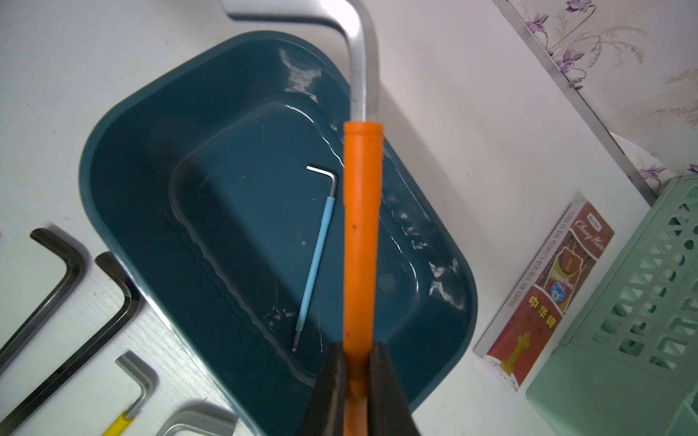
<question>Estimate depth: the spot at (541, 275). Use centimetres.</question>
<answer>25.3 cm</answer>
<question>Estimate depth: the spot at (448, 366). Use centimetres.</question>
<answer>17.0 cm</answer>
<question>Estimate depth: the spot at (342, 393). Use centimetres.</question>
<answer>7.1 cm</answer>
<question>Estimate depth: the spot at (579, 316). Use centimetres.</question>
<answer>25.5 cm</answer>
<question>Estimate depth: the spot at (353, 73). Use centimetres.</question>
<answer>7.0 cm</answer>
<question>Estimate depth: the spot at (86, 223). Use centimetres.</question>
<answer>18.8 cm</answer>
